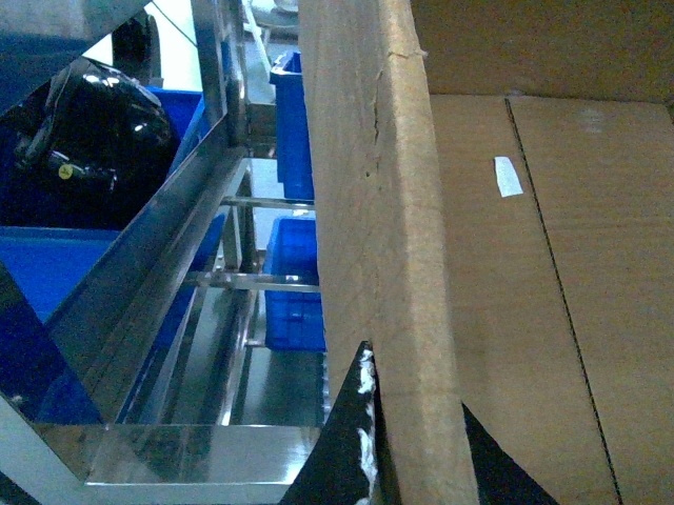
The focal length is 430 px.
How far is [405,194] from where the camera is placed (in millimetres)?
65

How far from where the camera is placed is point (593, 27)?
0.868 feet

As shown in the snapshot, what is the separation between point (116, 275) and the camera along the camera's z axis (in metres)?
0.373

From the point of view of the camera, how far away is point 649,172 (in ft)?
1.048

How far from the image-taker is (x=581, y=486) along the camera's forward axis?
0.227m

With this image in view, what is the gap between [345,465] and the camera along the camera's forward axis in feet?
0.204

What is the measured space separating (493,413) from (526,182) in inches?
6.37

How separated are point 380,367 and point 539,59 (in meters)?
0.294

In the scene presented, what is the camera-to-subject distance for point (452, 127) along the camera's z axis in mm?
311

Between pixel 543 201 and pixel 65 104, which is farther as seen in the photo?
pixel 65 104

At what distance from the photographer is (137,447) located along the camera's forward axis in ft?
0.909

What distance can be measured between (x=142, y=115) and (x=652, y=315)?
84.9cm

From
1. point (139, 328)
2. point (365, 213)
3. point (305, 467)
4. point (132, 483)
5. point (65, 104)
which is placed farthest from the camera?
point (65, 104)

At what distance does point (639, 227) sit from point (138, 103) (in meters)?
0.832

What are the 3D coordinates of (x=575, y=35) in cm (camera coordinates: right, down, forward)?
(14.5, -14.5, 27.0)

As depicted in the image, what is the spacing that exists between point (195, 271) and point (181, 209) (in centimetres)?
9.3

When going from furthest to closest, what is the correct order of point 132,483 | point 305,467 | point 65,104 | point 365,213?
point 65,104
point 132,483
point 365,213
point 305,467

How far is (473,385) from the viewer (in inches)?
9.68

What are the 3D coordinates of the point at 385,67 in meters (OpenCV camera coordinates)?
(0.007, -0.033, 0.073)

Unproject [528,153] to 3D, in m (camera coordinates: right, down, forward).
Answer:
(0.132, -0.080, 0.310)

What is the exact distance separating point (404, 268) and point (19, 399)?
0.230 meters

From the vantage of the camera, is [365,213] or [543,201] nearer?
[365,213]

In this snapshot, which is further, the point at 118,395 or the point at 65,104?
the point at 65,104
